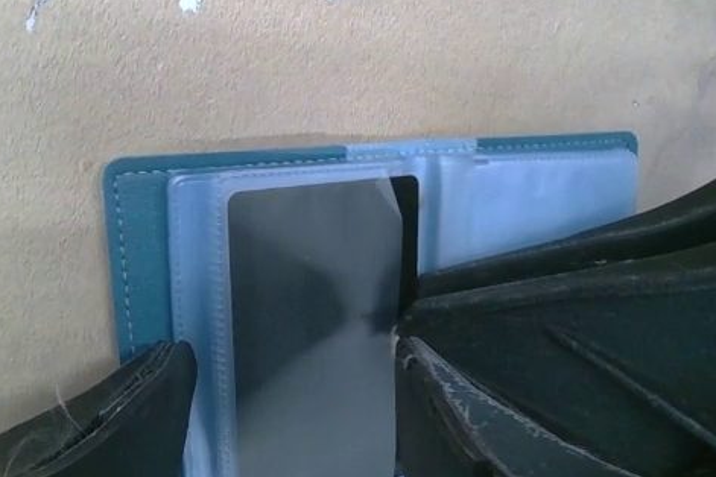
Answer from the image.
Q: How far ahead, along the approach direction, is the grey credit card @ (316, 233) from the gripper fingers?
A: Approx. 0.030 metres.
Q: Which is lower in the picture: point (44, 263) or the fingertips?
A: The fingertips.
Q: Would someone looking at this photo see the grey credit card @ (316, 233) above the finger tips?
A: Yes.
